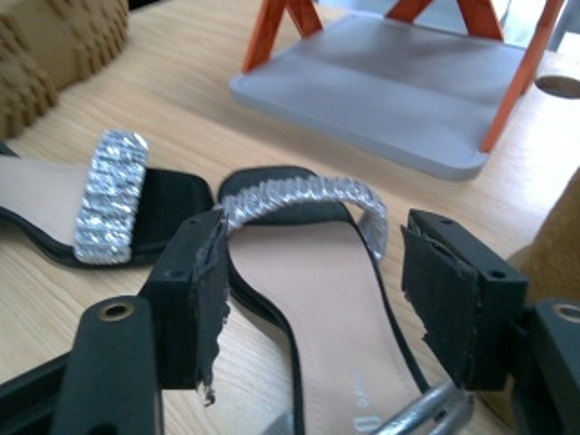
Is distance camera to the spot at pixel [261, 40] smaller than 700 millimetres? Yes or no?
Yes.
Which has the larger distance to the camera, the spot at pixel [8, 339] or the spot at pixel [149, 158]?
The spot at pixel [149, 158].
Find the distance between the spot at pixel [339, 205] and the spot at pixel [8, 339]. Answer in mm.
~199 millimetres.
How far do you reckon the spot at pixel [280, 216] is from the spot at pixel [261, 40], in mm?
~232 millimetres.
what's the real distance the spot at pixel [149, 158] to the spot at pixel [439, 77]
Answer in mm.
~285 millimetres.
Depth comparison between the spot at pixel [280, 216] and the spot at pixel [553, 265]: which is farther?
The spot at pixel [280, 216].
